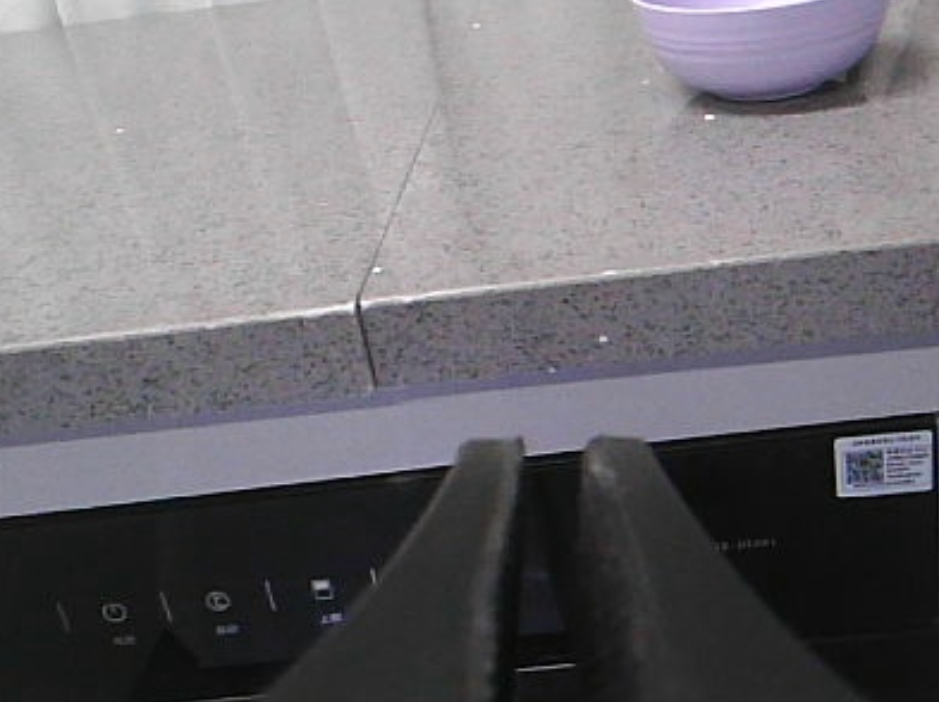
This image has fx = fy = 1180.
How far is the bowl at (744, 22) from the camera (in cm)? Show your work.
Physical span ≈ 11.4 cm
Edge pixels: (641, 22), (880, 22)
Span in the image = 880 − 641 = 239 px
Depth = focal length × physical span / span in the image = 1180 × 11.4 / 239 = 56.3 cm
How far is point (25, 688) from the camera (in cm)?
55.1
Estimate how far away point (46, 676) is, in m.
0.55
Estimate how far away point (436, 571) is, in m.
0.09
